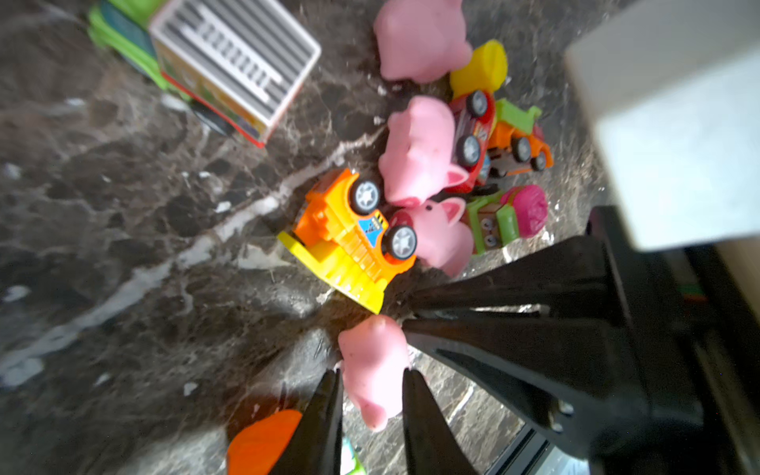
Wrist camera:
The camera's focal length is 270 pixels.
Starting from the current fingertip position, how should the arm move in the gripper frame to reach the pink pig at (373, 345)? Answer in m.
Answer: left: 0.000 / up: 0.000 / forward: 0.015
